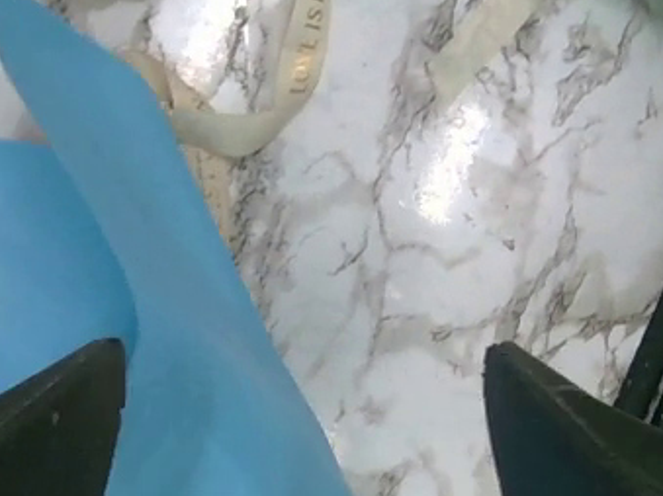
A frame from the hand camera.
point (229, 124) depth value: 422 mm
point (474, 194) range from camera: 459 mm
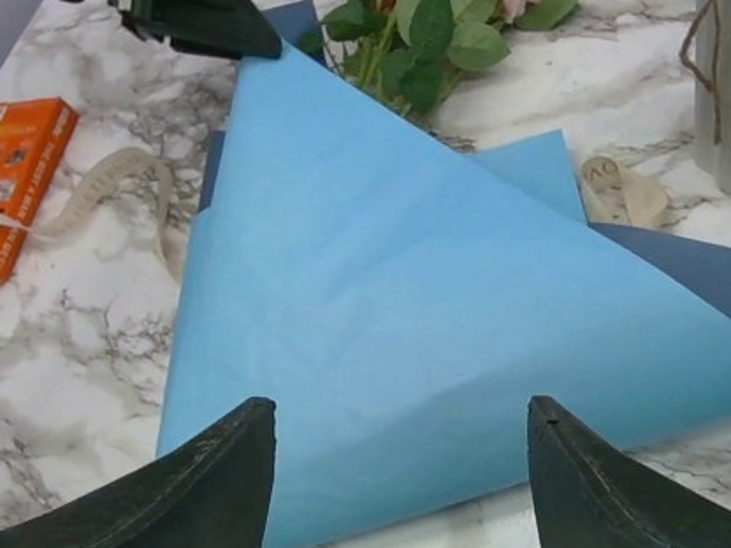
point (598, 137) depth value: 434 mm
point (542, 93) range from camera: 468 mm
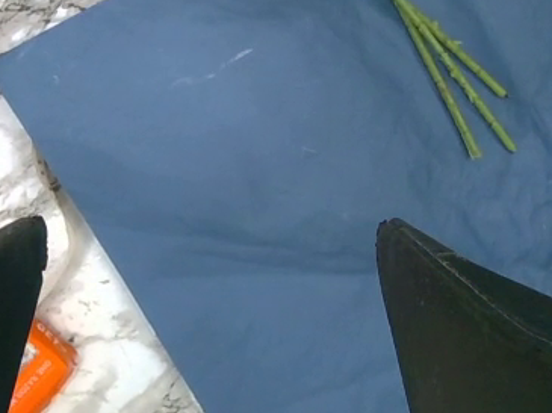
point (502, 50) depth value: 371 mm
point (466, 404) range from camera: 100 mm
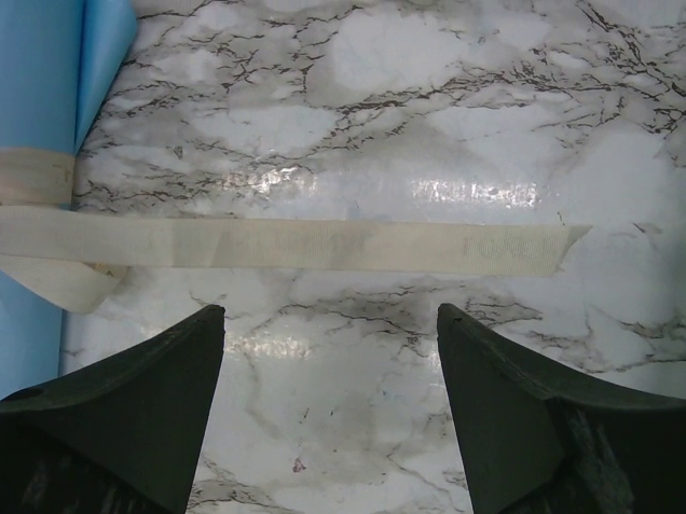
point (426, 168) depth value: 215 mm
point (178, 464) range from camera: 108 mm
